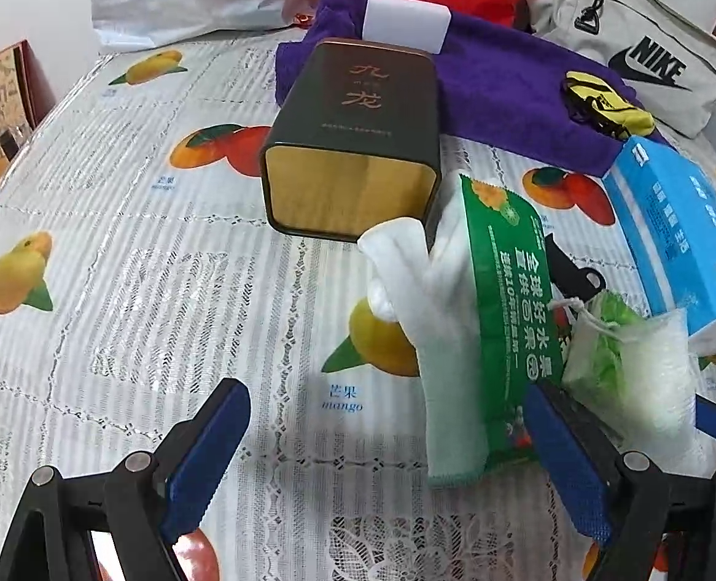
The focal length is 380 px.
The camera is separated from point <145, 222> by 7.7 in.
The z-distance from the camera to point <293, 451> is 5.6 in.
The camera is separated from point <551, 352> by 5.8 in.
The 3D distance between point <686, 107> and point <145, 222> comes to 24.7 in.
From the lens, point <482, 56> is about 13.3 in away.
